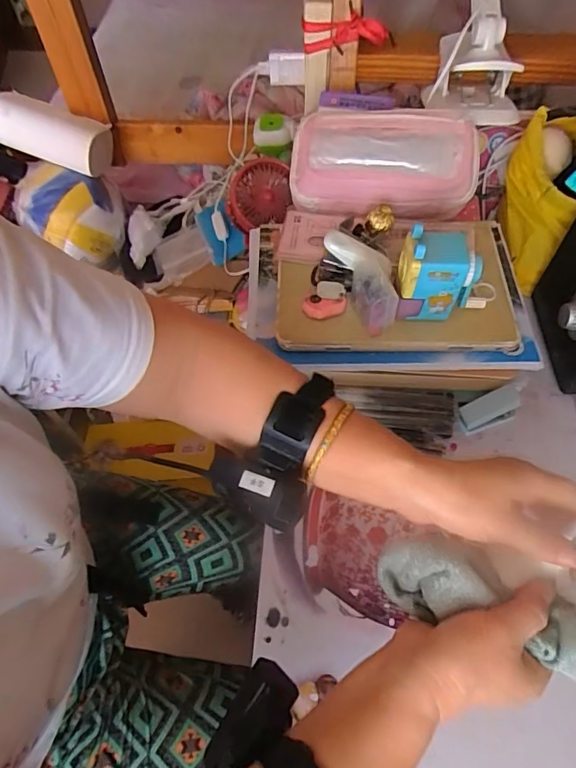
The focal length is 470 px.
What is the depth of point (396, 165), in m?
0.520
